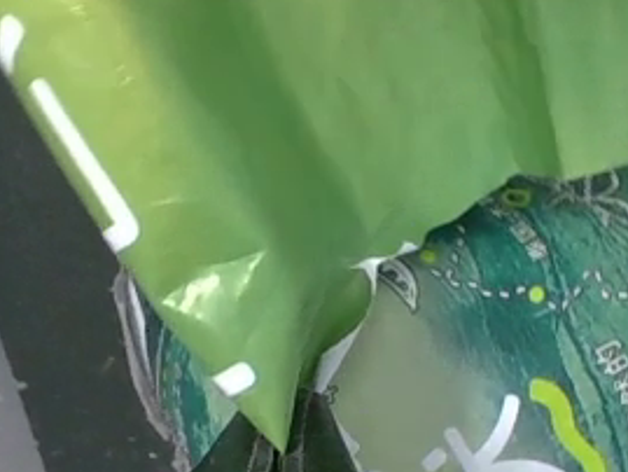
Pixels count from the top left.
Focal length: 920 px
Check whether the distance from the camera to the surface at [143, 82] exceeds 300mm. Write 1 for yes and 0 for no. 0
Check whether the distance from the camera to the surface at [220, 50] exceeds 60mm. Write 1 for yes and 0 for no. 1
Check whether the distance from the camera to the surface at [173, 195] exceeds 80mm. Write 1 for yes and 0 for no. 1
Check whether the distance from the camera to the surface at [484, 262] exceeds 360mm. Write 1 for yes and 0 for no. 0
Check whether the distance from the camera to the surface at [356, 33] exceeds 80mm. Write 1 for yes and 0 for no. 1
